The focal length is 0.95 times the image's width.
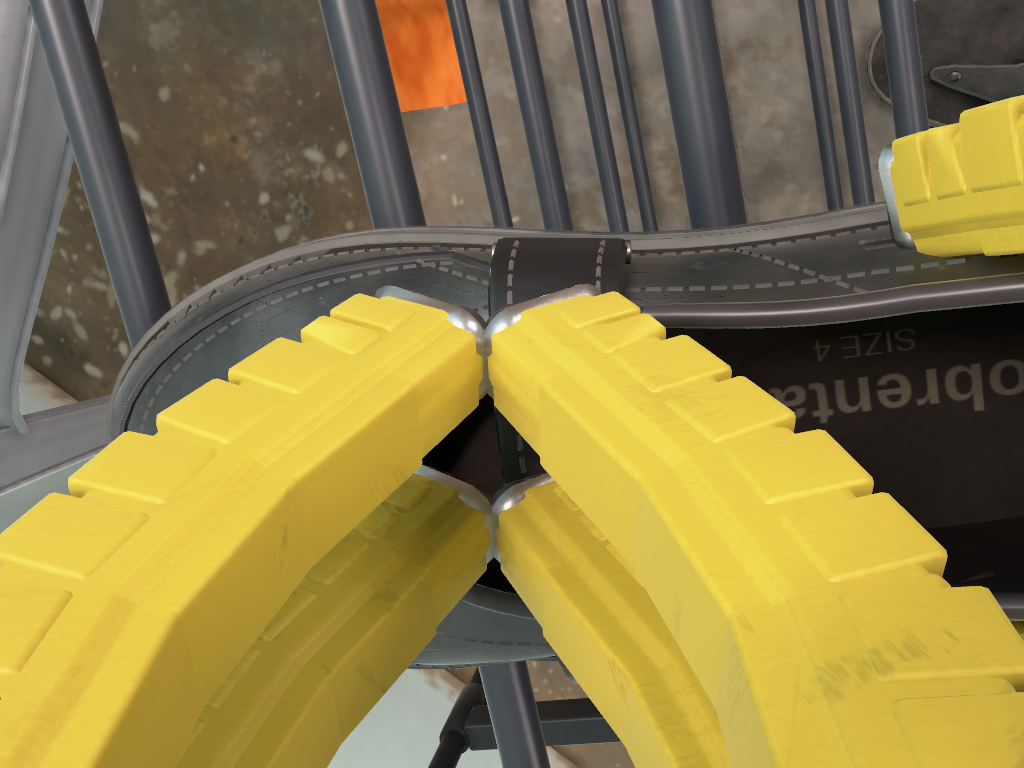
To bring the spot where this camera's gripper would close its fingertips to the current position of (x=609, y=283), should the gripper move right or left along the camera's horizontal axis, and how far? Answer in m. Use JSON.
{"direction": "right", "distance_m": 0.019}

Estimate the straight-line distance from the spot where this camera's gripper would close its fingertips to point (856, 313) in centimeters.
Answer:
5.9

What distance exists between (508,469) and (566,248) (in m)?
0.041

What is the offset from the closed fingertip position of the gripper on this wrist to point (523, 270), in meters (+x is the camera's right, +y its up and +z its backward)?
(0.005, 0.026, -0.022)

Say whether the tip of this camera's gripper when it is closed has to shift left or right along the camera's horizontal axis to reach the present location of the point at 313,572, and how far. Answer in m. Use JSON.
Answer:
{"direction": "left", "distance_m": 0.024}

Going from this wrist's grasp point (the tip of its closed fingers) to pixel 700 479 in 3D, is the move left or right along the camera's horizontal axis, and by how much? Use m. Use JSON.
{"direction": "right", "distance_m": 0.022}

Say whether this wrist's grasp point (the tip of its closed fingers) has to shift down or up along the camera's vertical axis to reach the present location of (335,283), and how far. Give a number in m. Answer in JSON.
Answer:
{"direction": "up", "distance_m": 0.026}

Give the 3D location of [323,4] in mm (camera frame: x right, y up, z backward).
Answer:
(-42, 84, -216)

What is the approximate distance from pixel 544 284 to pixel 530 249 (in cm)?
1.1

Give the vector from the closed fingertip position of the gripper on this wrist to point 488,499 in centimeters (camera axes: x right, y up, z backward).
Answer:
(-0.1, -1.1, 0.0)

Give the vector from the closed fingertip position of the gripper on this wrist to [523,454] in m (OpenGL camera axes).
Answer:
(0.005, -0.005, -0.013)

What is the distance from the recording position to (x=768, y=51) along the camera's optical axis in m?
0.775

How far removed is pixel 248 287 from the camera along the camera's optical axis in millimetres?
203

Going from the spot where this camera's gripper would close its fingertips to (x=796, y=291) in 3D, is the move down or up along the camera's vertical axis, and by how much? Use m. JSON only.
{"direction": "up", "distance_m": 0.022}

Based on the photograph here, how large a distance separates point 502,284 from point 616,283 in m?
0.020

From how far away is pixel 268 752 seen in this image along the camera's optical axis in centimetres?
10.8

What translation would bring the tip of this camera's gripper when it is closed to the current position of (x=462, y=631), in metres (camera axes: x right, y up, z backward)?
(-0.007, -0.041, -0.043)

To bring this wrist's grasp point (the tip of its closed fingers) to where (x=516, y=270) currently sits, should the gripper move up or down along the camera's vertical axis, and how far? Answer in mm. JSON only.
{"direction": "up", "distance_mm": 27}

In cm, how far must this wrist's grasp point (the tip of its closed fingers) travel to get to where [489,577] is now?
8.3

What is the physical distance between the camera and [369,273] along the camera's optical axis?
0.186 meters
